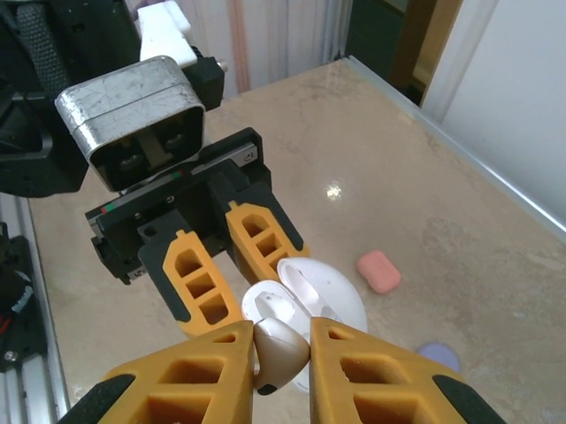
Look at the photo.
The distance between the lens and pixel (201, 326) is 14.2 cm.
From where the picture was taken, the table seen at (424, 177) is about 61.1 cm away.
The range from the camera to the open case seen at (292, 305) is 13.4 cm.
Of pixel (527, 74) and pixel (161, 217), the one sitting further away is pixel (527, 74).
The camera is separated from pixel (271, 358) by 8.7 cm.
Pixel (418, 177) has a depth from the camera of 60.9 cm.
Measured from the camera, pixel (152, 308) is 47.3 cm away.
